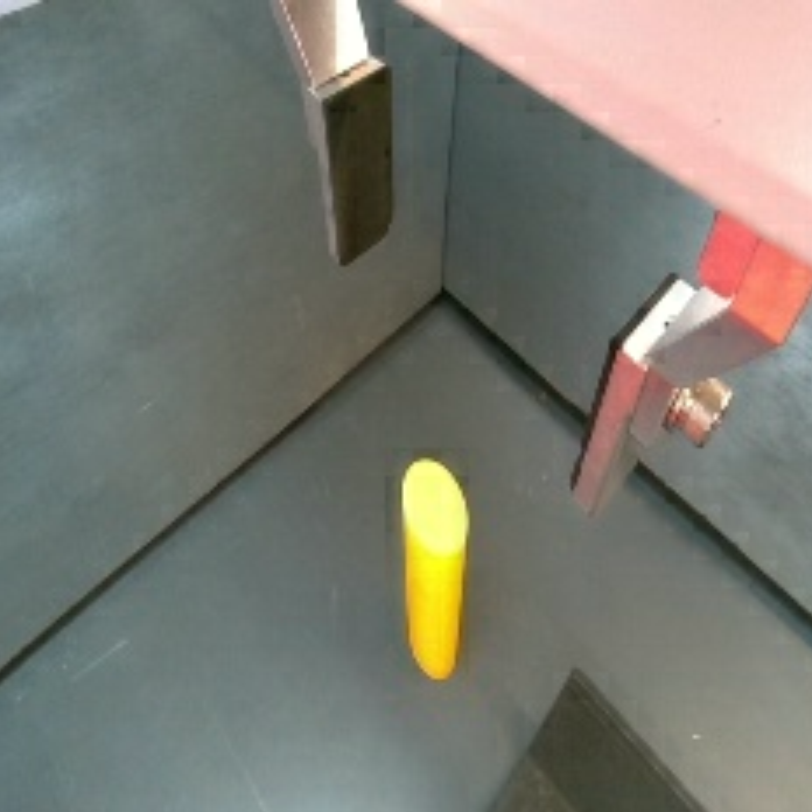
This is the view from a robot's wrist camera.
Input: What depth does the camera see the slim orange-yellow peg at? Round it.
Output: About 21 cm.
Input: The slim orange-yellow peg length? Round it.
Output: About 10 cm.
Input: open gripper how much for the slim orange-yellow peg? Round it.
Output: About 2 cm.
